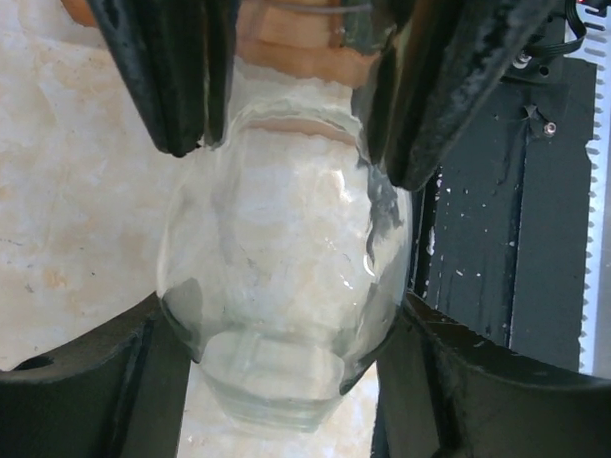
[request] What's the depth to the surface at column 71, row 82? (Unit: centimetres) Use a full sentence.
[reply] The surface at column 71, row 82 is at a depth of 25.8 cm.
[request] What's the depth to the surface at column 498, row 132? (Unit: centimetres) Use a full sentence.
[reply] The surface at column 498, row 132 is at a depth of 30.9 cm.
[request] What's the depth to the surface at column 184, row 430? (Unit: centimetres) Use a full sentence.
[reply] The surface at column 184, row 430 is at a depth of 9.3 cm.
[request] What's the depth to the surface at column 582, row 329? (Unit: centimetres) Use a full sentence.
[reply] The surface at column 582, row 329 is at a depth of 30.7 cm.
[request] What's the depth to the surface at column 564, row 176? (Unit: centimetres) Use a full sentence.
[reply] The surface at column 564, row 176 is at a depth of 31.5 cm.
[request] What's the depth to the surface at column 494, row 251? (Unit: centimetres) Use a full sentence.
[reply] The surface at column 494, row 251 is at a depth of 30.1 cm.
